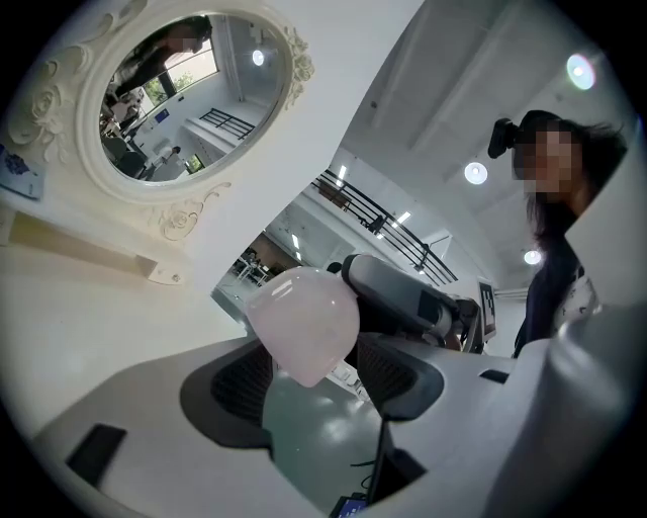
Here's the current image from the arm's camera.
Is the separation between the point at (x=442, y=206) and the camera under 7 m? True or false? True
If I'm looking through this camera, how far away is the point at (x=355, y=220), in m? Around 3.207 m
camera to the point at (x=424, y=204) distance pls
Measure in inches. Around 170.4 in
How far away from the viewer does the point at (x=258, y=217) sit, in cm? Around 88.0 cm
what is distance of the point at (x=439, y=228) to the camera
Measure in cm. Around 452.4 cm
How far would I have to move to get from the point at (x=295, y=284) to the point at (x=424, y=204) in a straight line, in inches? Around 224.6 in
